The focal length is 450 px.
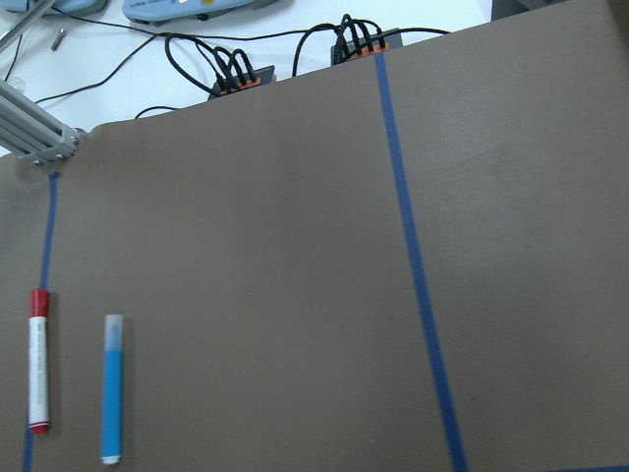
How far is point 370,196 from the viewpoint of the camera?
16.59 inches

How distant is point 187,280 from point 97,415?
5.88 inches

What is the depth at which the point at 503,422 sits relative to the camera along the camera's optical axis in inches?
13.02

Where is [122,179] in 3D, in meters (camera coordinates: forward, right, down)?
(0.515, -0.218, -0.062)

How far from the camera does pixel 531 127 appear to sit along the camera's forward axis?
1.313 feet

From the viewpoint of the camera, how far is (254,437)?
1.240ft

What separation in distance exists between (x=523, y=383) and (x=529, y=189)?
158 mm

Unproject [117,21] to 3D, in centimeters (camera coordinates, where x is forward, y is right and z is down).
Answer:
(78.4, -34.2, -37.0)

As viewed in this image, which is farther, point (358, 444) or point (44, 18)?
point (44, 18)

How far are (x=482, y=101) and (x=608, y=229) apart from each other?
0.156m

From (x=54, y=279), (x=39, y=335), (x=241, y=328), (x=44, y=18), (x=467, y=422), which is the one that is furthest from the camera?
(x=44, y=18)

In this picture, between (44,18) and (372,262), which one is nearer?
(372,262)

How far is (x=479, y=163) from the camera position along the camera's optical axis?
1.320ft

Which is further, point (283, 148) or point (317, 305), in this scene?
point (283, 148)

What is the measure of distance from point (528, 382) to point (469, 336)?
0.051 metres

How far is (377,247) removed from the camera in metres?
0.403

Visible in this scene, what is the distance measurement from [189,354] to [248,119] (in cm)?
25.1

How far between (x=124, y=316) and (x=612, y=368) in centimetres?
42.5

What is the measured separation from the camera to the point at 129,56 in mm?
747

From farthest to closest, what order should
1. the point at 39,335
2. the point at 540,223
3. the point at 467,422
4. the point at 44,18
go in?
1. the point at 44,18
2. the point at 39,335
3. the point at 540,223
4. the point at 467,422

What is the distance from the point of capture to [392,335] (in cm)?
37.3

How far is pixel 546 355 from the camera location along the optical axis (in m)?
0.337

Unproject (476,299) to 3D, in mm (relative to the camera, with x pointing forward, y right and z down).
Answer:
(365, 130, 52)
